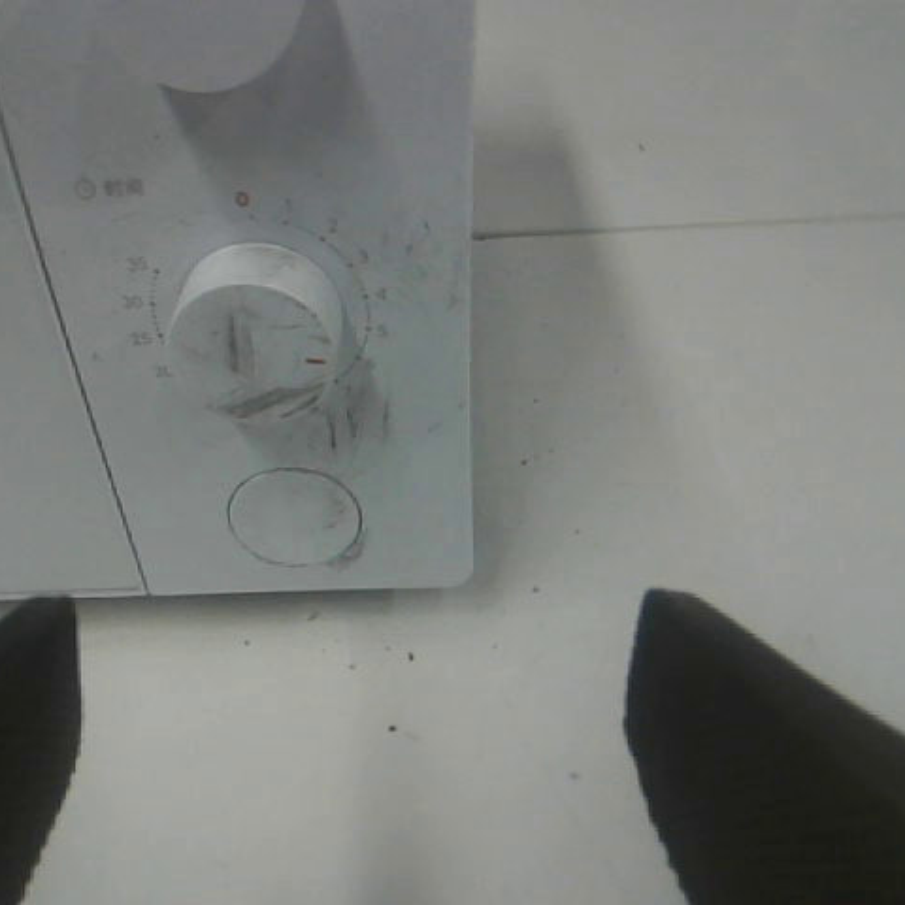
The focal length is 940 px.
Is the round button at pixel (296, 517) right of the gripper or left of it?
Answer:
Left.
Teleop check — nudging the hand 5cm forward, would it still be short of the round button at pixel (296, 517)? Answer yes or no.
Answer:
Yes.
